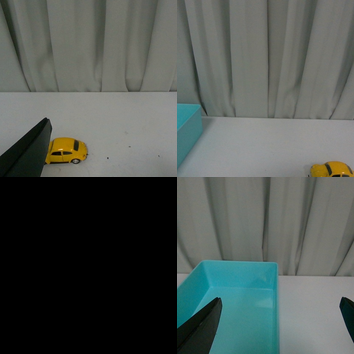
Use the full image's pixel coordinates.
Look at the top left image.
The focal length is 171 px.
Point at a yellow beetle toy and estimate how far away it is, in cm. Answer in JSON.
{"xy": [66, 150], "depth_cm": 33.7}
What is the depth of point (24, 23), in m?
0.433
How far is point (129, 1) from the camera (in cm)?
39.5
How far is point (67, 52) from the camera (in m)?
0.472
